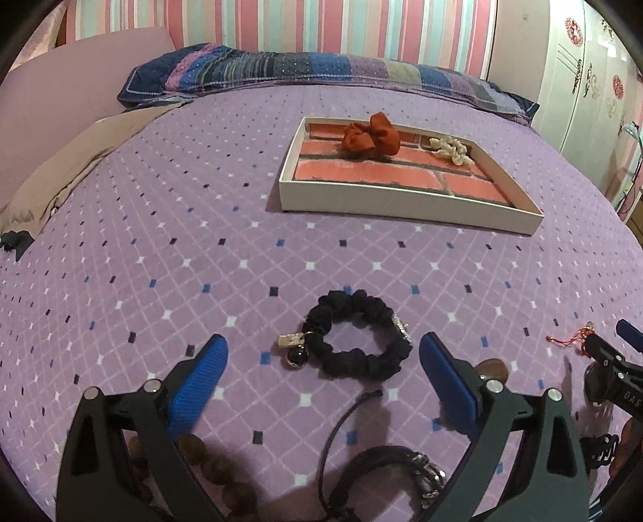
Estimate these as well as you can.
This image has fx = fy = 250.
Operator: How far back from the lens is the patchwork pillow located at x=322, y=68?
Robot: 80 cm
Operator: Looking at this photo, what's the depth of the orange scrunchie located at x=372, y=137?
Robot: 32 cm
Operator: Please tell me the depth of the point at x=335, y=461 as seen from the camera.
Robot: 11 cm
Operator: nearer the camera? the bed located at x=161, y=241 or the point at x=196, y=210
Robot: the bed located at x=161, y=241
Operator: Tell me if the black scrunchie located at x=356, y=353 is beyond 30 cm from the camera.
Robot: no
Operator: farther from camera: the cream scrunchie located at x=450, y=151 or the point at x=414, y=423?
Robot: the cream scrunchie located at x=450, y=151
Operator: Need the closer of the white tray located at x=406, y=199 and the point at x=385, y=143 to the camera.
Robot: the white tray located at x=406, y=199
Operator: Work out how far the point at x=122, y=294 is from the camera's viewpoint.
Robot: 16 cm
